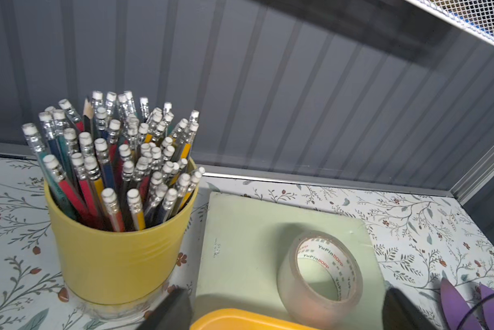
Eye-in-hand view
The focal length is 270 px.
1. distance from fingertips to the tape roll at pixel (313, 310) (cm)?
24.4cm
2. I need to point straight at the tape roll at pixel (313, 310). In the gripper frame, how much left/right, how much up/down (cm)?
right 3.2cm; down 20.2cm
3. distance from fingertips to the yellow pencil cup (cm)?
19.0cm
